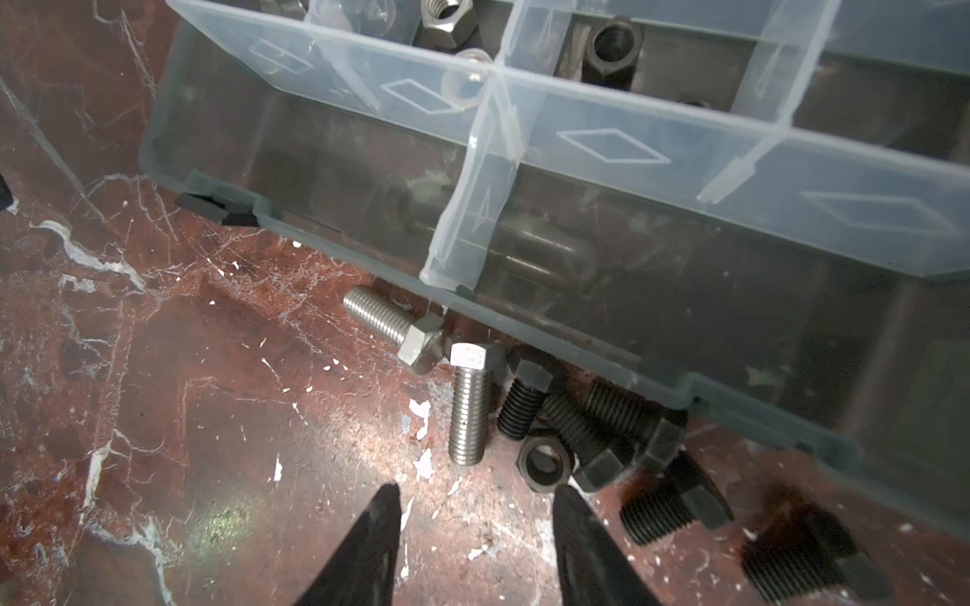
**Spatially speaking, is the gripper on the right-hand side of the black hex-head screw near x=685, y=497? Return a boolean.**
false

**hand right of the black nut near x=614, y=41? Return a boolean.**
false

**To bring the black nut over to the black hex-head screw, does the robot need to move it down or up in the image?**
down

